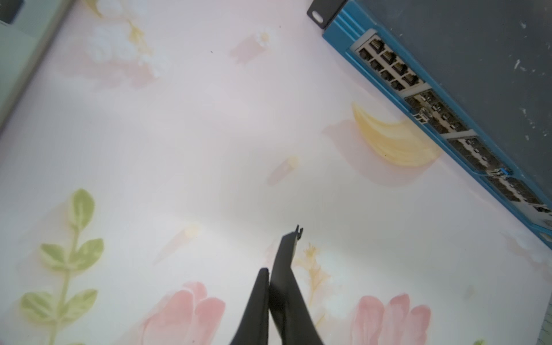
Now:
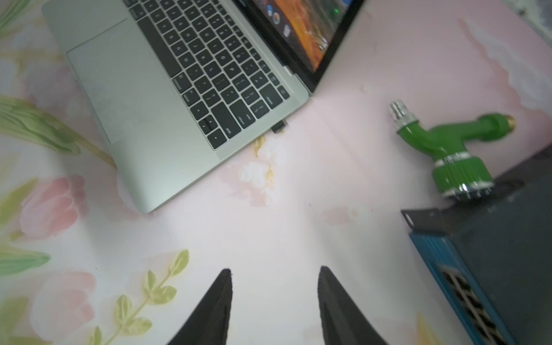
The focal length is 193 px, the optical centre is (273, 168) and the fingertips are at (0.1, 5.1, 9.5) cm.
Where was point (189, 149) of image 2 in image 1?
out of view
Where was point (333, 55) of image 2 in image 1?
out of view
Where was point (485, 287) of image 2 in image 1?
[392, 29]
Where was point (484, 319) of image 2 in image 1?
[399, 68]
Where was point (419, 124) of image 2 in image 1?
out of view
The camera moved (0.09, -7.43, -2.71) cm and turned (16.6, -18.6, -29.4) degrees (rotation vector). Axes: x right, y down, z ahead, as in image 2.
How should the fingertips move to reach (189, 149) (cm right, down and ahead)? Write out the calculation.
Match in image 1: out of view, so can't triangulate
Depth ≈ 20.7 cm
Right of the camera = (x − centre x) × depth ÷ focal length = (189 − 273) × 20.7 ÷ 193 = -9.0 cm
Down from the camera = (y − centre y) × depth ÷ focal length = (149 − 168) × 20.7 ÷ 193 = -2.0 cm
From the fingertips = (right, down, depth) − fingertips = (-9.0, -2.0, 20.7) − (0.1, 5.1, 9.5) = (-9.1, -7.1, 11.2) cm
If I closed now, would that point be between the fingertips? no
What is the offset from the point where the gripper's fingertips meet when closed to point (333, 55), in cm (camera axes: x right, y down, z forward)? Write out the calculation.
Match in image 1: out of view, so can't triangulate
Depth ≈ 17.3 cm
Right of the camera ≈ 5.4 cm
Down from the camera ≈ -9.4 cm
From the fingertips = (right, down, depth) − fingertips = (5.4, -9.4, 17.3) − (0.1, 5.1, 9.5) = (5.3, -14.5, 7.8) cm
If I closed now, would that point be between the fingertips? no
